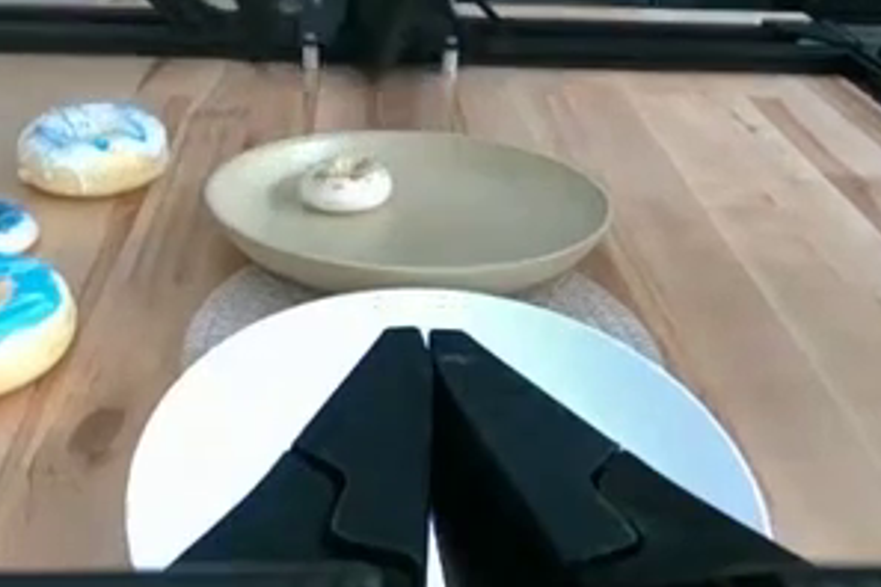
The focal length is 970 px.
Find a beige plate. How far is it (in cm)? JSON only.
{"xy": [487, 223], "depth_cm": 49.0}
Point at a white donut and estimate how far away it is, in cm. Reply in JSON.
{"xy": [93, 149], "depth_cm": 52.7}
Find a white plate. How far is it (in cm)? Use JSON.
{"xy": [244, 401], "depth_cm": 33.7}
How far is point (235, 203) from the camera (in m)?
0.484
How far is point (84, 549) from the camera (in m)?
0.307
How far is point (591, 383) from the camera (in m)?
0.350
